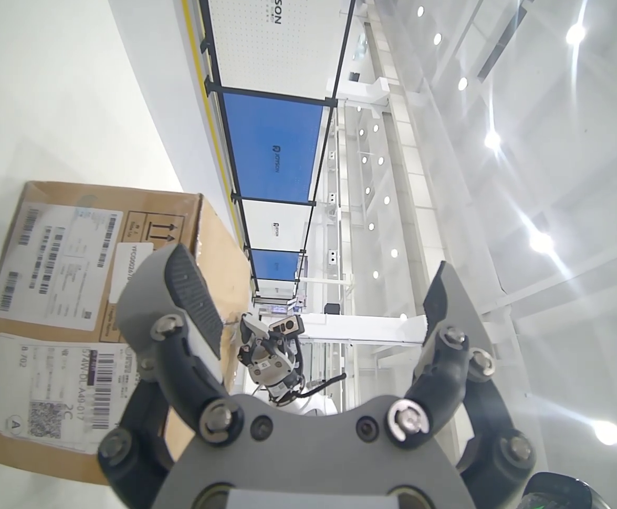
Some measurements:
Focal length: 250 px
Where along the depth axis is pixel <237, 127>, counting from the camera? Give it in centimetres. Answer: 253.0 centimetres
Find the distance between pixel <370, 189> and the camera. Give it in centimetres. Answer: 707.1 centimetres
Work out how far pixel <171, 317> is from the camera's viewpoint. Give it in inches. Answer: 3.2 inches
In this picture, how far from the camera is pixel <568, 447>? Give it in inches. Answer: 113.4 inches
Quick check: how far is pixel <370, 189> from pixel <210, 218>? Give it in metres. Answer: 7.297 metres
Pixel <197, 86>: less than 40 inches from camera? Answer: No
